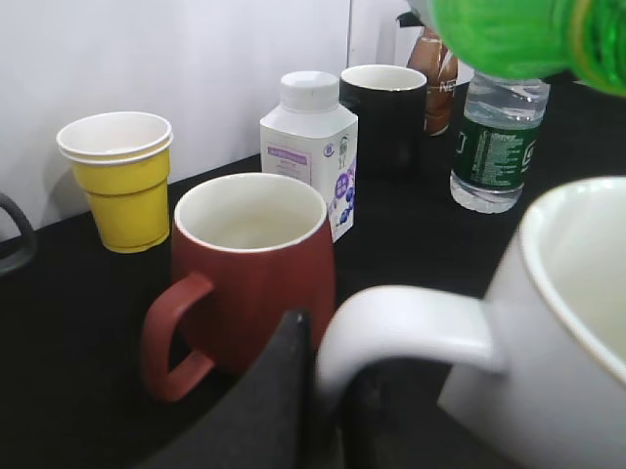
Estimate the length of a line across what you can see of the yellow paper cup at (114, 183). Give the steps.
Actual size ≈ 10.0 cm
Edges: (114, 112), (114, 251)
Size in pixels = 251 − 112 = 139 px
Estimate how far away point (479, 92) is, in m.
0.364
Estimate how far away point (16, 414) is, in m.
0.226
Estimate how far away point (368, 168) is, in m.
0.440
